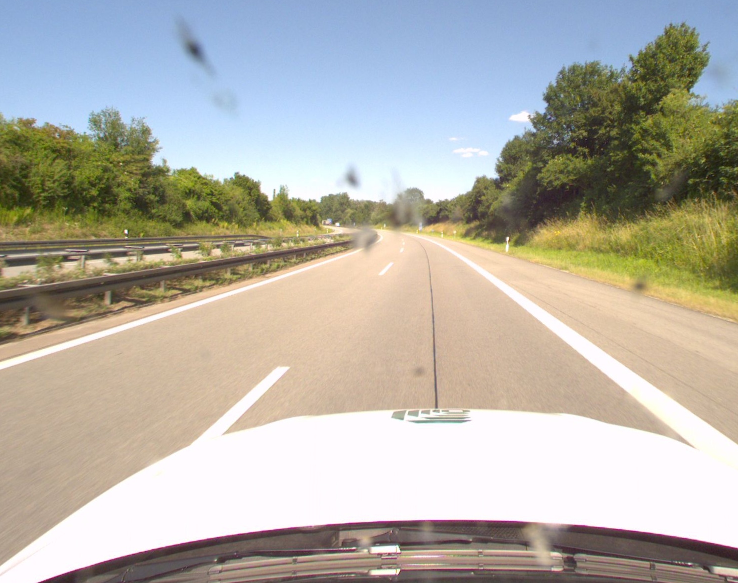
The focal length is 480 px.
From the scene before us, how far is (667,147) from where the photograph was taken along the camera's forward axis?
21.1 m

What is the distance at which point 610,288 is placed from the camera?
11142 millimetres

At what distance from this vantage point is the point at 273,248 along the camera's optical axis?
21.0m

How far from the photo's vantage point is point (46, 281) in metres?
8.97

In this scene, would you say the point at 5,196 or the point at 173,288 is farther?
the point at 5,196

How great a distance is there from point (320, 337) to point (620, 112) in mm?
25809

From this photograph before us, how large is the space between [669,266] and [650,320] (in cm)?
1074

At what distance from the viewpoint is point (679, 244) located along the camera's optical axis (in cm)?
1668

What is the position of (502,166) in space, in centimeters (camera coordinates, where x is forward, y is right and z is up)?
(6010, 1758, 1611)

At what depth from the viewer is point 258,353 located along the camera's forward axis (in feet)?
21.2

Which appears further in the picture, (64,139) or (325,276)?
(64,139)

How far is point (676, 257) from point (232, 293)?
48.8ft

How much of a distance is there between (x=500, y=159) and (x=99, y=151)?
145 feet

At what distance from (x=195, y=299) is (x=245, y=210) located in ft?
206

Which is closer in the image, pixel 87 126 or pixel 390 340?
pixel 390 340

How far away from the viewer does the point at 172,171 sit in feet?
180

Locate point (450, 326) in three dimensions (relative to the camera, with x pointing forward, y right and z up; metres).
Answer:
(7.70, 1.34, -0.53)

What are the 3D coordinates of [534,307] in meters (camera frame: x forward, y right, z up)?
(8.96, 3.17, -0.30)

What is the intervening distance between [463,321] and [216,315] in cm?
474

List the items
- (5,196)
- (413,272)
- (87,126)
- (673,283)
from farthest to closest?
1. (87,126)
2. (5,196)
3. (413,272)
4. (673,283)

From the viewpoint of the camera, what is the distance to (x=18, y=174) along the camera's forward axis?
3137cm

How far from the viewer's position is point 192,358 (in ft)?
21.3

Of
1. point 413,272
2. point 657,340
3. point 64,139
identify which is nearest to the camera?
point 657,340
